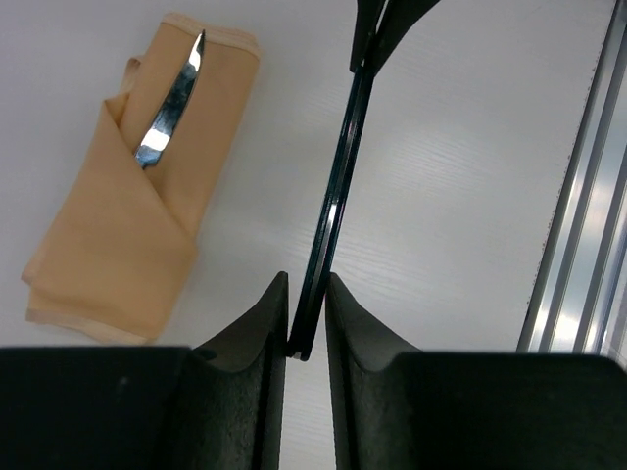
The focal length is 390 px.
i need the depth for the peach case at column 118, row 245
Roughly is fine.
11 in.
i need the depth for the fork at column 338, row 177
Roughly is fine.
6 in.
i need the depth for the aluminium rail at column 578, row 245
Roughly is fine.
13 in.
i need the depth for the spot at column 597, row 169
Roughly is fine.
13 in.
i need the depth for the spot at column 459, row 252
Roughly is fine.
13 in.
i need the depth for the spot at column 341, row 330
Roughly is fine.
4 in.
